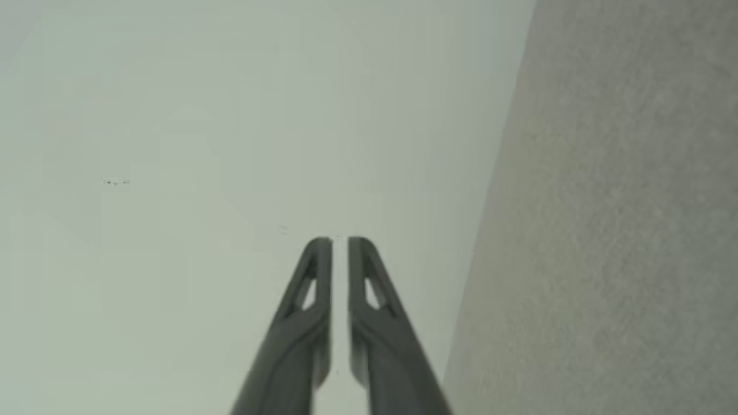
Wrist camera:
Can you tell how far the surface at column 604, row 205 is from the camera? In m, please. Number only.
0.216
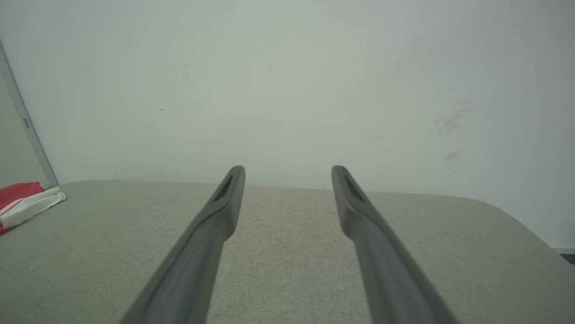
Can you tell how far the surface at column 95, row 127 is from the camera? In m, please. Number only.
0.764
